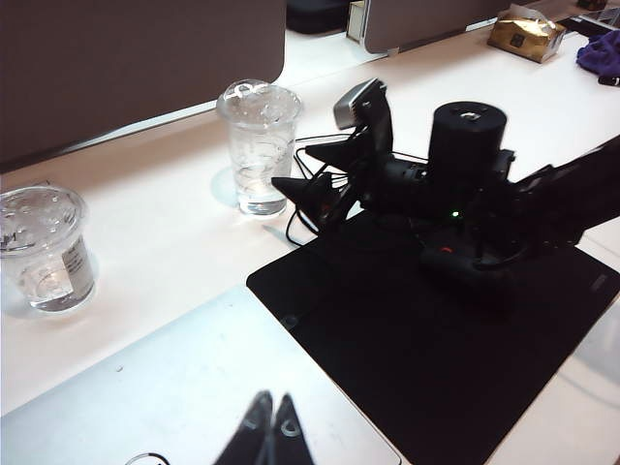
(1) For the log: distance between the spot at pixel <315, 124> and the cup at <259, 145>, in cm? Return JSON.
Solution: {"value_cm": 28.2}
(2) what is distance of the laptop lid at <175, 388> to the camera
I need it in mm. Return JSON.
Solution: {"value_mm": 379}
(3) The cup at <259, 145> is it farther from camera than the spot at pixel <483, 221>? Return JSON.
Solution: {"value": true}
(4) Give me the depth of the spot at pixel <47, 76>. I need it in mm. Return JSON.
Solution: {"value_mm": 543}
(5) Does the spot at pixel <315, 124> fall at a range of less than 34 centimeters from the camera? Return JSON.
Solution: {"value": false}
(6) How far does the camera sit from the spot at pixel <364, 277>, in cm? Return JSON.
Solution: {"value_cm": 50.1}
